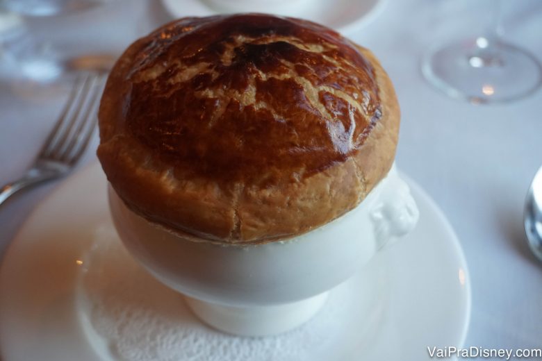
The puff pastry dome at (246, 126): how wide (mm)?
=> 110 mm
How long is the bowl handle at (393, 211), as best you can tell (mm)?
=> 31 mm
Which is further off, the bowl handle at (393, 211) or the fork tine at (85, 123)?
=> the fork tine
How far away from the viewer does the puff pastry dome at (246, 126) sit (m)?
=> 0.294 m
